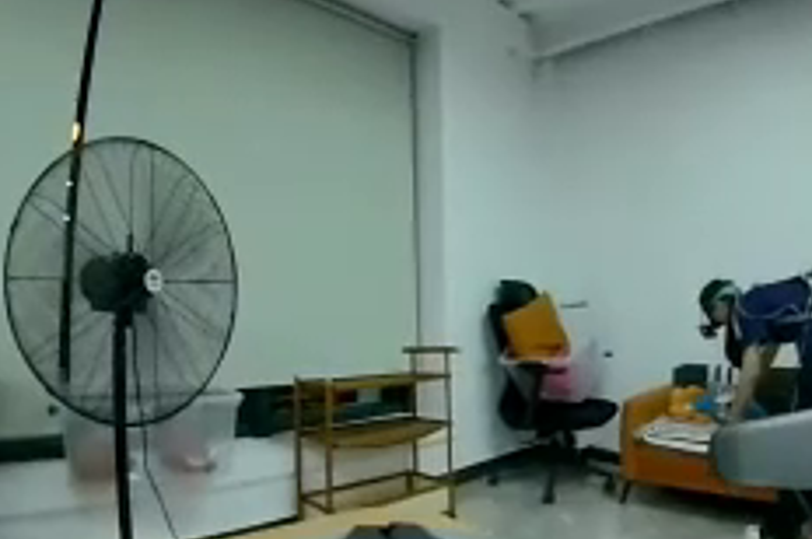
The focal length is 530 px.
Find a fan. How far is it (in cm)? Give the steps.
Location: (117, 250)
Opposite edges: (39, 380), (235, 278)
Apparent size = √((235 − 39)² + (380 − 278)²) = 221 px
Actual size ≈ 59.5 cm
Depth = focal length × actual size / apparent size = 530 × 59.5 / 221 = 142.7 cm
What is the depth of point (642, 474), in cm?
220.9
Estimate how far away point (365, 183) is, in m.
2.670
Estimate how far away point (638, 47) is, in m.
2.977
